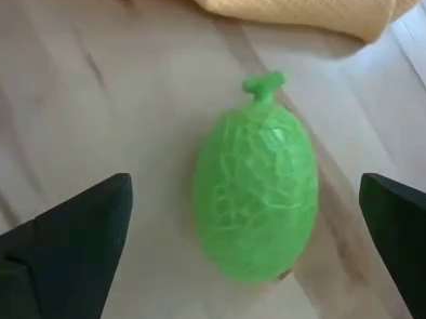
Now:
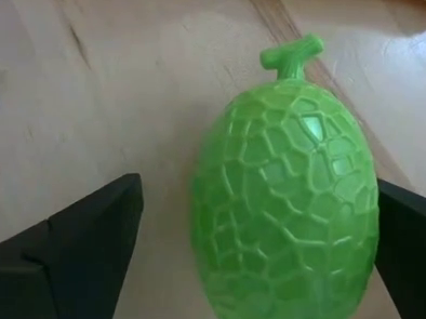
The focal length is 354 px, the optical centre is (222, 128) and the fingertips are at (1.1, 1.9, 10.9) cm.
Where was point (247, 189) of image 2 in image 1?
[238, 173]
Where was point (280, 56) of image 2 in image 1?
[257, 86]
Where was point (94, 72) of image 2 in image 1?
[108, 92]
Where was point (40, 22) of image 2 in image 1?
[64, 54]
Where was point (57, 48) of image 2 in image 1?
[79, 74]
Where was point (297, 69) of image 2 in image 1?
[269, 95]
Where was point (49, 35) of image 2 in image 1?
[72, 64]
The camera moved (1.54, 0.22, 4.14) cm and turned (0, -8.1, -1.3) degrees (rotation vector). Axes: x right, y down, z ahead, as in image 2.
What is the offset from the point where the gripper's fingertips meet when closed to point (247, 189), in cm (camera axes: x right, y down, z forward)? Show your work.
Same point in image 1: (238, 173)
Lens distortion: small
With the camera's turn undone = (238, 173) rotated by (0, 8.1, 1.3) degrees = (288, 175)
Parallax in x = 288 − 247 = 41 px
Pixels from centre = 288 − 222 = 66 px
Depth = (focal length × move right − pixels from centre × move ahead) / parallax = (354 × 1.54 − 66 × 4.14) / 41 = (545.16 − 273.24) / 41 = 271.92 / 41 = 6.6 cm
Right of the camera = (x − centre x) × depth / focal length = (247 − 222) × 6.6 / 354 = 0.5 cm
Down from the camera = (y − centre y) × depth / focal length = (189 − 128) × 6.6 / 354 = 1.1 cm
Offset = (right, down, depth) − fingertips = (0.5, 1.1, 6.6) − (1.1, 1.9, 10.9) = (-0.6, -0.8, -4.3) cm
Is that point where the fingertips would close? no
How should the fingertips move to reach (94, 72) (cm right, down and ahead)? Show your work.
Same point in image 1: (108, 92)
Lens distortion: small
With the camera's turn undone = (108, 92) rotated by (0, 8.1, 1.3) degrees = (162, 91)
Parallax in x = 162 − 94 = 68 px
Pixels from centre = 162 − 222 = -60 px
Depth = (focal length × move right − pixels from centre × move ahead) / parallax = (354 × 1.54 − (-60) × 4.14) / 68 = (545.16 − (-248.4)) / 68 = 793.56 / 68 = 11.7 cm
Right of the camera = (x − centre x) × depth / focal length = (94 − 222) × 11.7 / 354 = -4.2 cm
Down from the camera = (y − centre y) × depth / focal length = (72 − 128) × 11.7 / 354 = -1.9 cm
Offset = (right, down, depth) − fingertips = (-4.2, -1.9, 11.7) − (1.1, 1.9, 10.9) = (-5.3, -3.8, 0.8) cm
Is that point where the fingertips would close? no
